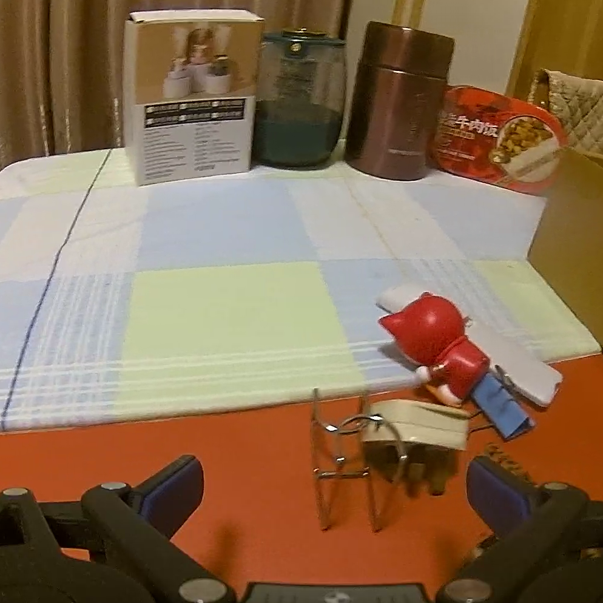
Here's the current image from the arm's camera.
Sorting detections by x descending, would the brown canister come after or before an object sitting exactly at the image centre? before
Suppose a drawer is sized exactly for the red cat figurine. Could the brown canister go in it? no
Using a camera frame where z increases straight out from the lens, is the z value of the red cat figurine larger than that of the brown canister? no
When sorting by increasing size, is it an error if the cardboard box near <188, 63> comes earlier than the red cat figurine? yes
Towing the red cat figurine and the brown canister away from the lens together, is the red cat figurine the trailing one? yes
